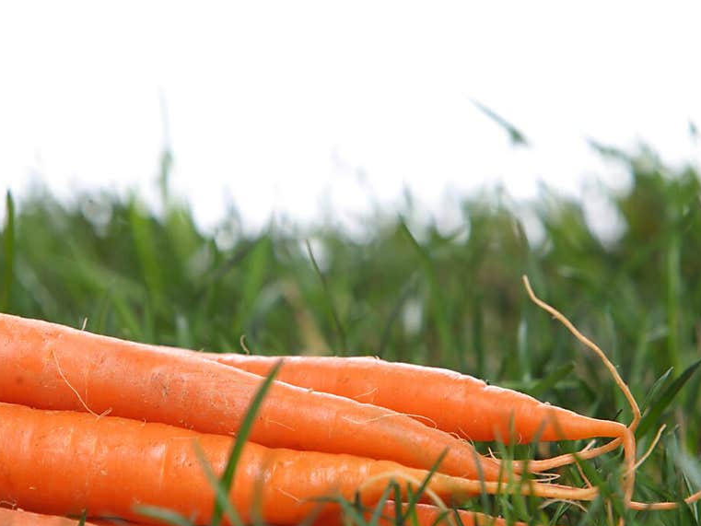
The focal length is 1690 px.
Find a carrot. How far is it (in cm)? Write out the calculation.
Pixel: (429, 395)
Edge pixels: (206, 353), (625, 438)
Size in the image = √((625 − 206)² + (438 − 353)²) = 428 px
True size ≈ 10.5 cm
Distance = focal length × true size ÷ size in the image = 1690 × 10.5 ÷ 428 = 41.5 cm
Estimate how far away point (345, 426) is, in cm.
40.1
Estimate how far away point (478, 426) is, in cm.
41.2
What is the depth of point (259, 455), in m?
0.397
